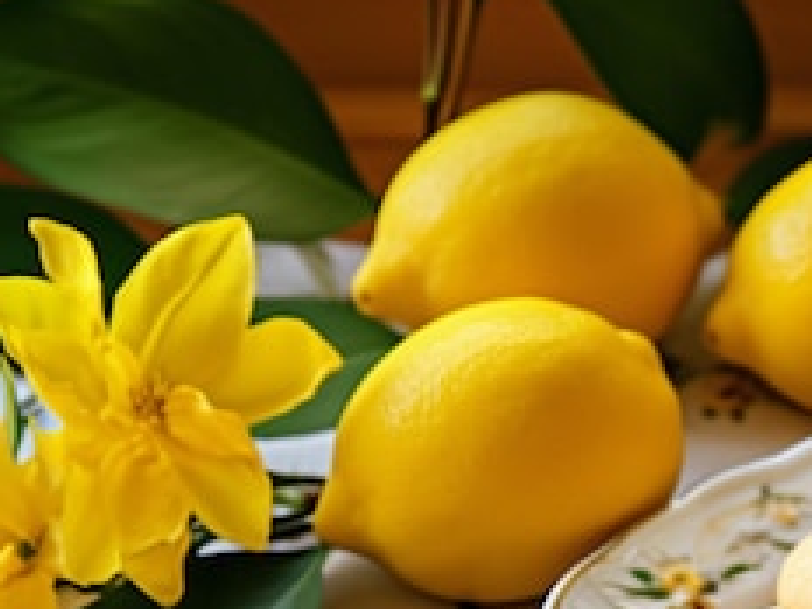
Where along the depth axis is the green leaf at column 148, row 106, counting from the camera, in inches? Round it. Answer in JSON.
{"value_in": 33}
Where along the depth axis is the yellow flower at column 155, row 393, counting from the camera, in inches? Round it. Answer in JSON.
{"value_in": 28}
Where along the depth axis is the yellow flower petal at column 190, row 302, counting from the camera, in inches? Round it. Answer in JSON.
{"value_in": 28}
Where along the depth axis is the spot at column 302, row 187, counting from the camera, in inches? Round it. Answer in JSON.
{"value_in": 33}
